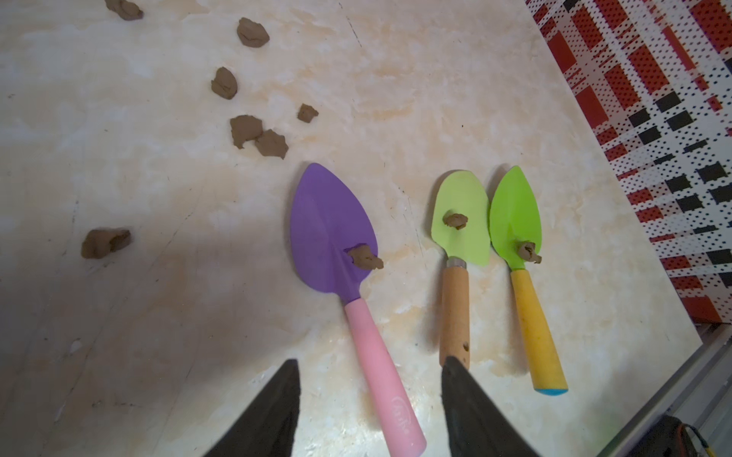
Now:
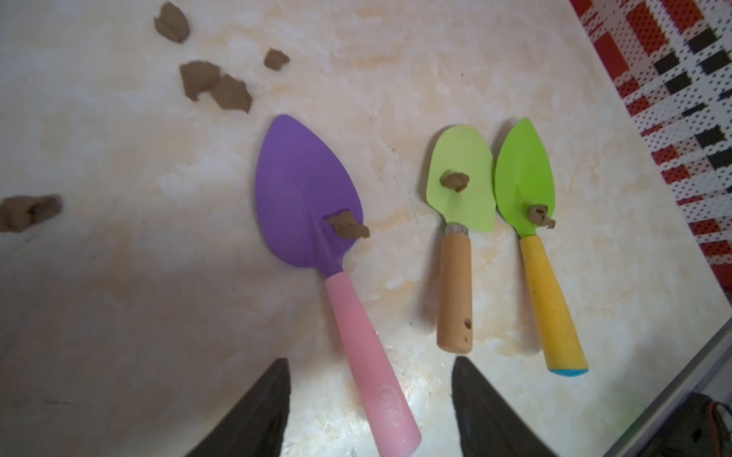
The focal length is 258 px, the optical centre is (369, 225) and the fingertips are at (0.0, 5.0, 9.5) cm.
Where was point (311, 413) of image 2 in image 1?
[331, 421]
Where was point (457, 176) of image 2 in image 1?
[458, 217]
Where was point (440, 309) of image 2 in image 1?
[442, 333]
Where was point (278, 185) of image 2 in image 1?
[308, 221]
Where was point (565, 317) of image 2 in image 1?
[549, 342]
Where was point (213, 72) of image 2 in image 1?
[257, 126]
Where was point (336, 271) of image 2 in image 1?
[355, 297]
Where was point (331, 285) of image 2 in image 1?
[350, 309]
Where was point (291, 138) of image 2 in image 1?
[320, 183]
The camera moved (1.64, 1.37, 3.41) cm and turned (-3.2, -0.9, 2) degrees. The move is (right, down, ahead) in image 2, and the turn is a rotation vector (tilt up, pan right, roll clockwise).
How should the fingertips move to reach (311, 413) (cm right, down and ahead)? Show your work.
Same point in image 1: (331, 421)
Lens distortion: small
Corrected for the turn = (331, 421) rotated by (3.2, 0.9, -2) degrees = (343, 400)
Disparity in x = 343 − 311 = 32 px
Pixels from centre = 343 − 369 = -26 px
Depth = (focal length × move right − pixels from centre × move ahead) ÷ disparity = (258 × 1.64 − (-26) × 3.41) ÷ 32 = (423.12 − (-88.66)) ÷ 32 = 511.78 ÷ 32 = 16.0 cm
Right of the camera ≈ -3.6 cm
Down from the camera ≈ 11.0 cm
Offset = (right, down, depth) − fingertips = (-3.6, 11.0, 16.0) − (0.0, 5.0, 9.5) = (-3.6, 6.0, 6.5) cm
Between the fingers? no
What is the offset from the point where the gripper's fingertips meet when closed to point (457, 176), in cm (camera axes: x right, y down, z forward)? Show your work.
Same point in image 1: (458, 217)
Lens distortion: small, but non-square pixels can throw off triangulation
Depth by eye ≈ 21.3 cm
Right of the camera ≈ 7.3 cm
Down from the camera ≈ -3.8 cm
Offset = (right, down, depth) − fingertips = (7.3, -3.8, 21.3) − (0.0, 5.0, 9.5) = (7.3, -8.8, 11.8) cm
Between the fingers? no
